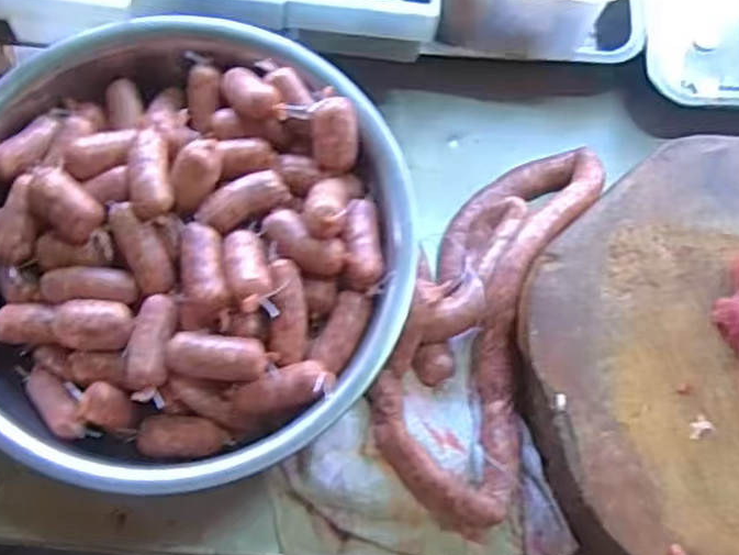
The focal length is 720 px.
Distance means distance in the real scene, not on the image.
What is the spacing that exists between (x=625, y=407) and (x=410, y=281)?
0.182m

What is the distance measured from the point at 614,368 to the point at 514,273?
10.4 cm

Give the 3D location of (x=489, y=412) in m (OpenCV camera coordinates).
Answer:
(0.095, 0.111, 0.601)

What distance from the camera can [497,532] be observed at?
0.588 metres

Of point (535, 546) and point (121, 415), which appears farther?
point (535, 546)

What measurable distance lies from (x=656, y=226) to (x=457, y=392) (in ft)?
0.671

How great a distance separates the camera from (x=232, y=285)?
0.509 metres

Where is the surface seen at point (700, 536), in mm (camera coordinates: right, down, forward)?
(224, 179, 520)

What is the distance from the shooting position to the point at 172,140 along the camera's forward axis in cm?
55.8

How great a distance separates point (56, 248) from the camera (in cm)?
54.5

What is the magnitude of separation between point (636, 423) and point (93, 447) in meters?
0.403

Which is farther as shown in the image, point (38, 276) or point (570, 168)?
point (570, 168)

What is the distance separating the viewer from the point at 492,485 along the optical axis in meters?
0.576

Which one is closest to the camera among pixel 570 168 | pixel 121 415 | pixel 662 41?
pixel 121 415

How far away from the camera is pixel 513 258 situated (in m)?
0.602

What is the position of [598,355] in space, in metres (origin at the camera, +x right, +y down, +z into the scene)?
(0.169, 0.059, 0.561)

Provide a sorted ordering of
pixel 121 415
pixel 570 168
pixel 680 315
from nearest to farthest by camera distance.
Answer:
pixel 121 415, pixel 680 315, pixel 570 168

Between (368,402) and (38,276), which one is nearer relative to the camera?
(38,276)

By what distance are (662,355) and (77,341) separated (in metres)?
0.438

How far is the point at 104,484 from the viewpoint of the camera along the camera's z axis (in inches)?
17.85

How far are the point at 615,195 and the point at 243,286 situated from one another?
313 mm

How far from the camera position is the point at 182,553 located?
57.2 centimetres

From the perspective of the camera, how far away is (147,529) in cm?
57.0
